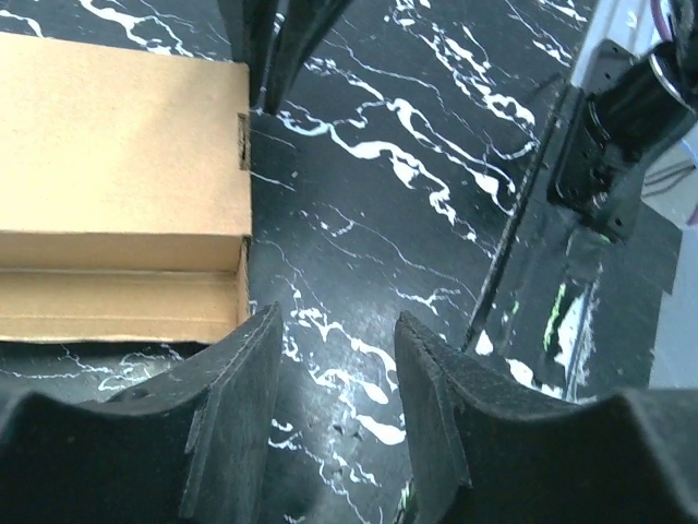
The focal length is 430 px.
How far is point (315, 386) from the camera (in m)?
0.216
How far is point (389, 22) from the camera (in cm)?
32.2
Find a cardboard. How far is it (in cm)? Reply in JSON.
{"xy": [127, 206], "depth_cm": 16.8}
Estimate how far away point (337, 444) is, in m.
0.209
